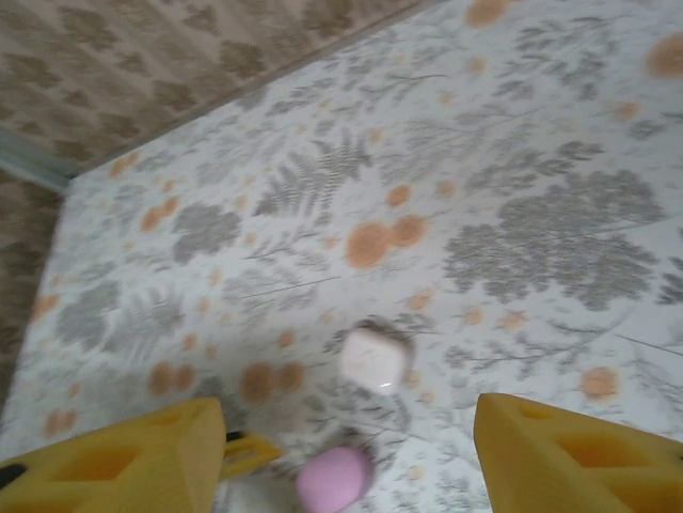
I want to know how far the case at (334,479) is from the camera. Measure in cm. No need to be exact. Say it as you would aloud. thirty-one centimetres
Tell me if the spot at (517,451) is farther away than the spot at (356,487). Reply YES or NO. NO
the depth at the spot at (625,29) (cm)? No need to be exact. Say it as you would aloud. thirty-four centimetres
